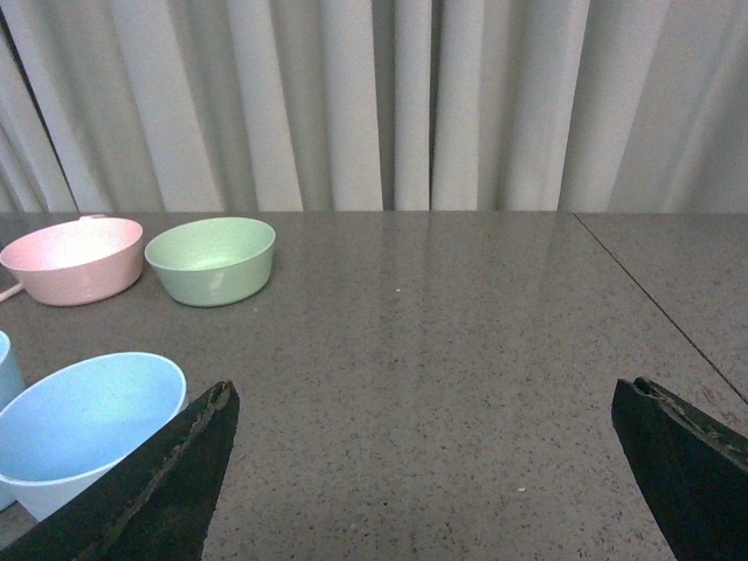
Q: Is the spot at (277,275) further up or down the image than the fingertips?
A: Up
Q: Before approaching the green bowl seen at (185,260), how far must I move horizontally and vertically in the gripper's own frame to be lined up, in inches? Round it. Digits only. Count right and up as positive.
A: [-8, -6]
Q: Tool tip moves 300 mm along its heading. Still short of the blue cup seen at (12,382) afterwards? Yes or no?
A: No
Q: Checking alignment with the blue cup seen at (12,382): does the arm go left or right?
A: left
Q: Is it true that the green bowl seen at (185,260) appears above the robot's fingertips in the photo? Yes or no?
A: Yes
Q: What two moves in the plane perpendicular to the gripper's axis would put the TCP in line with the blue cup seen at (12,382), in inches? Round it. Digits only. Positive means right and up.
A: [-8, -4]
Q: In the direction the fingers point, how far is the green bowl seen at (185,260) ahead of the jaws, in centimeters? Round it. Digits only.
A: 35
